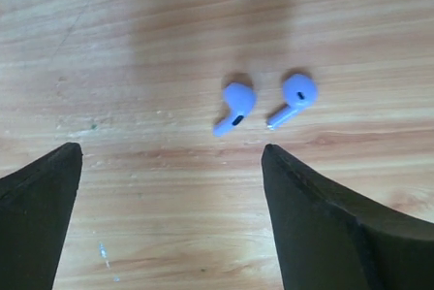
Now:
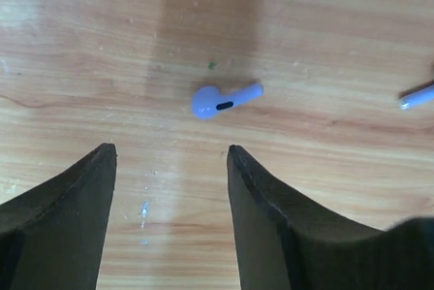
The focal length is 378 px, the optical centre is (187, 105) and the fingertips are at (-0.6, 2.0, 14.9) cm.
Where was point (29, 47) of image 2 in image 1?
out of view
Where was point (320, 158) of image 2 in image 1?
[228, 184]
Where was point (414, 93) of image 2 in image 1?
[275, 114]
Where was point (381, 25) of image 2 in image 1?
[213, 66]
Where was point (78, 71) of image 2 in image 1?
[1, 150]
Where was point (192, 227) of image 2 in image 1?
[149, 261]
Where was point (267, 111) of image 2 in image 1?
[157, 153]
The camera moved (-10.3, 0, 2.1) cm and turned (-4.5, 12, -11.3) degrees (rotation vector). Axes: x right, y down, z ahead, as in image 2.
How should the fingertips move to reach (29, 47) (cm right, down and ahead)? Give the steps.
Same point in image 1: out of view, so can't triangulate
Depth by eye ≈ 16.1 cm
Right of the camera = (x − centre x) × depth / focal length = (29 − 187) × 16.1 / 378 = -6.7 cm
Down from the camera = (y − centre y) × depth / focal length = (47 − 105) × 16.1 / 378 = -2.5 cm
From the fingertips = (right, down, depth) − fingertips = (-6.7, -2.5, 16.1) − (-0.6, 2.0, 14.9) = (-6.1, -4.5, 1.2) cm
If I closed now, would that point be between the fingertips? no
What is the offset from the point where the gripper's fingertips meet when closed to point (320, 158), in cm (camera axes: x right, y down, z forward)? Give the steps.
Same point in image 1: (228, 184)
Lens distortion: small
Corrected for the turn = (228, 184) rotated by (4.5, -12, 11.3) degrees = (136, 152)
Shift in x = 136 − 320 = -184 px
Pixels from centre = 136 − 187 = -51 px
Depth = (focal length × move right − pixels from centre × move ahead) / shift = (378 × (-10.3) − (-51) × 2.1) / (-184) = (-3893.4 − (-107.1)) / (-184) = -3786.3 / (-184) = 20.6 cm
Right of the camera = (x − centre x) × depth / focal length = (320 − 187) × 20.6 / 378 = 7.2 cm
Down from the camera = (y − centre y) × depth / focal length = (158 − 105) × 20.6 / 378 = 2.9 cm
From the fingertips = (right, down, depth) − fingertips = (7.2, 2.9, 20.6) − (-0.6, 2.0, 14.9) = (7.8, 0.9, 5.7) cm
If I closed now, would that point be between the fingertips? no
